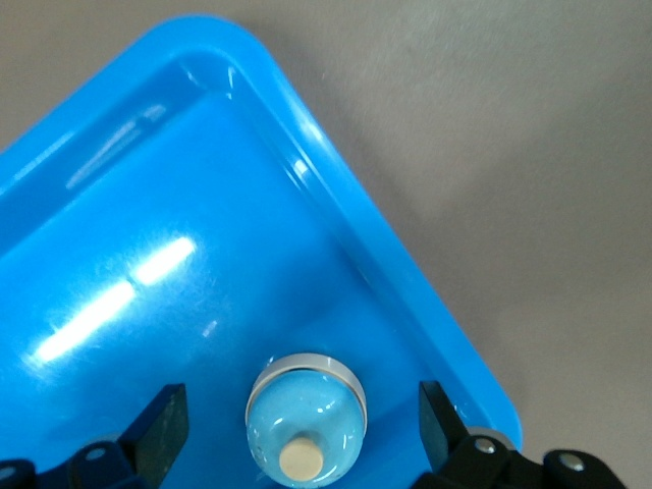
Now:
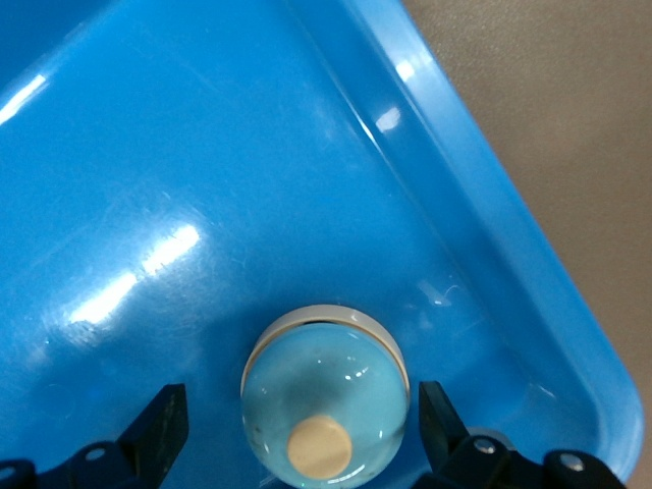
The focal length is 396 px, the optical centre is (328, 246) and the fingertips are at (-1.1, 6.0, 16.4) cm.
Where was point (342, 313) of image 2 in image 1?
[318, 361]
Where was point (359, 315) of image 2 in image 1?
[330, 361]
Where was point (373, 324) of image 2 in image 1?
[340, 367]
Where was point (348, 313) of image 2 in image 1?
[323, 360]
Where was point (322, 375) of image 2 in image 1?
[302, 409]
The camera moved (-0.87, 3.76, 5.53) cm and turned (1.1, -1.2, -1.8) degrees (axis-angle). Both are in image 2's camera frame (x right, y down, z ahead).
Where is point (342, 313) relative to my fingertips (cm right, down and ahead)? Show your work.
Match in image 1: (318, 361)
Lens distortion: small
Corrected for the turn = (318, 361) rotated by (-1.1, 1.2, 1.8) degrees = (323, 369)
Shift in y = 369 - 313 = 56 px
Pixels from centre = 369 - 246 = 123 px
Depth = (focal length × move down - pixels from centre × move ahead) / shift = (396 × 3.76 - 123 × 5.53) / 56 = (1488.96 - 680.19) / 56 = 808.77 / 56 = 14.4 cm
Right of the camera = (x - centre x) × depth / focal length = (342 - 328) × 14.4 / 396 = 0.5 cm
Down from the camera = (y - centre y) × depth / focal length = (313 - 246) × 14.4 / 396 = 2.4 cm
From the fingertips = (right, down, depth) - fingertips = (0.5, 2.4, 14.4) - (-1.1, 6.0, 16.4) = (1.6, -3.6, -2.0) cm
Between the fingers? no
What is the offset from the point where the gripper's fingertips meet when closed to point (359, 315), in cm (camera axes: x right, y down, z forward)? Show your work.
Match in image 1: (330, 361)
Lens distortion: small
Corrected for the turn = (330, 361) rotated by (-1.1, 1.2, 1.8) degrees = (335, 369)
Shift in y = 369 - 315 = 54 px
Pixels from centre = 369 - 246 = 123 px
Depth = (focal length × move down - pixels from centre × move ahead) / shift = (396 × 3.76 - 123 × 5.53) / 54 = (1488.96 - 680.19) / 54 = 808.77 / 54 = 15.0 cm
Right of the camera = (x - centre x) × depth / focal length = (359 - 328) × 15.0 / 396 = 1.2 cm
Down from the camera = (y - centre y) × depth / focal length = (315 - 246) × 15.0 / 396 = 2.6 cm
From the fingertips = (right, down, depth) - fingertips = (1.2, 2.6, 15.0) - (-1.1, 6.0, 16.4) = (2.3, -3.4, -1.4) cm
Between the fingers? no
